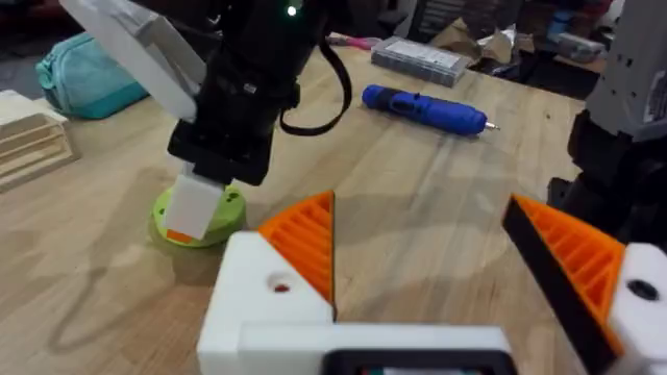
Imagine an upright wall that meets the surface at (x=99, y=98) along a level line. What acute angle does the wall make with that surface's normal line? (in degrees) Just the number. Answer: 73
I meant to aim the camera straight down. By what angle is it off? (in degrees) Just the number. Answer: 53
